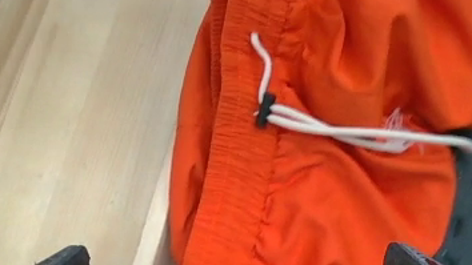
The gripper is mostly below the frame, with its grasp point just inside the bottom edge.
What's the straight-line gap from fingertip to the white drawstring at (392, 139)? 9.7 inches
